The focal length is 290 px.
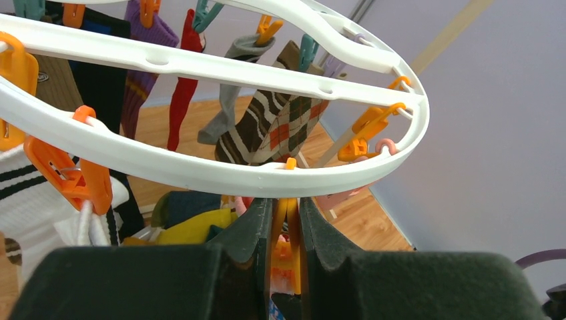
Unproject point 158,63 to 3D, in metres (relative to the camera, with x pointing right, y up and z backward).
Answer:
(-0.067, 0.051, -0.148)

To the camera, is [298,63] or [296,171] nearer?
[296,171]

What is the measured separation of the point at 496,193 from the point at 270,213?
0.780 m

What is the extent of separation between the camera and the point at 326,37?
0.245 meters

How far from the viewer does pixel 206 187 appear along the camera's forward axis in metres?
0.110

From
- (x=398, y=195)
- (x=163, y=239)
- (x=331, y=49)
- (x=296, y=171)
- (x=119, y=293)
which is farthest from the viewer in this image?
(x=398, y=195)

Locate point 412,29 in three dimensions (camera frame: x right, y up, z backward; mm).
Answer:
(327, 350, -749)

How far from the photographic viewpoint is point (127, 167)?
10.1cm

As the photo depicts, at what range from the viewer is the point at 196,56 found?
0.506 ft

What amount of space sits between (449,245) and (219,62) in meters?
0.875

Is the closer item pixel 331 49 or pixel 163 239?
pixel 331 49

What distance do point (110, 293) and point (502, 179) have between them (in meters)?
0.837

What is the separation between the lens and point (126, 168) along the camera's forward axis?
10.1 centimetres

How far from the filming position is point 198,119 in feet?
2.455

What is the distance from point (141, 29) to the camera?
1.026ft

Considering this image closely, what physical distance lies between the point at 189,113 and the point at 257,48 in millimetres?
434

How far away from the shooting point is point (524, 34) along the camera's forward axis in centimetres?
58.9
